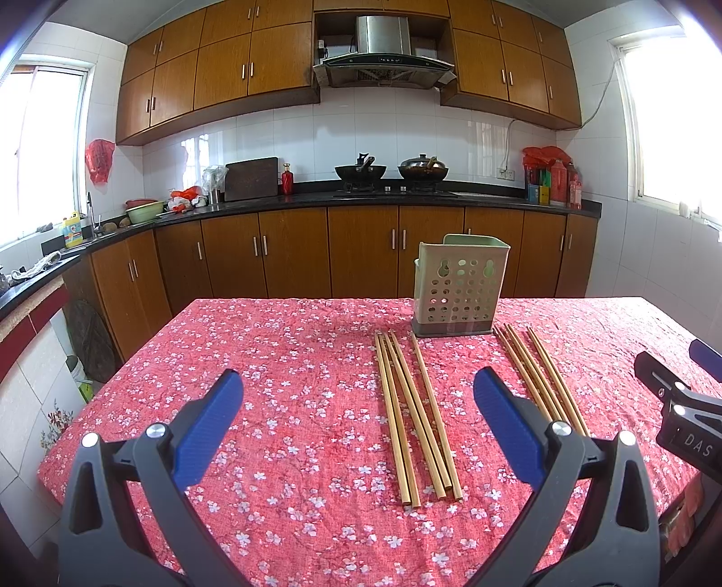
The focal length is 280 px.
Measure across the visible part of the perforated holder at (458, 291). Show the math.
True span ≈ 15.9 cm
Edge pixels: (457, 336), (464, 233)
Span in pixels = √((464 − 457)² + (336 − 233)²) = 103 px
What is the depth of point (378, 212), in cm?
144.1
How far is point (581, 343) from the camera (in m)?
0.361
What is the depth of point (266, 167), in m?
1.791
